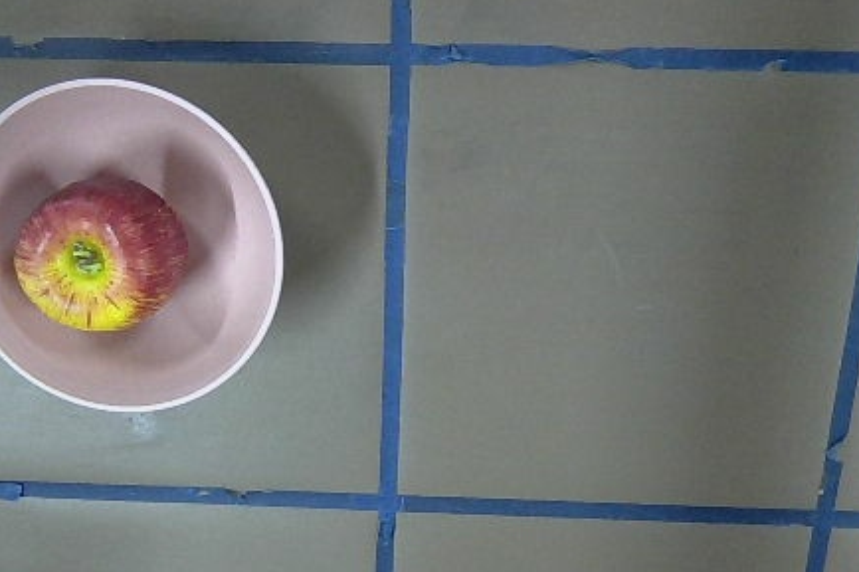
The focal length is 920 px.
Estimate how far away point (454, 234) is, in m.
0.463
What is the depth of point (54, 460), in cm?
50.8
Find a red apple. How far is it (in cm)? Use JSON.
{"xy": [103, 248], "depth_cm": 40.4}
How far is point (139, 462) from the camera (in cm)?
50.6
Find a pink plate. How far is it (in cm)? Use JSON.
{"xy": [76, 129], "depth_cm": 43.1}
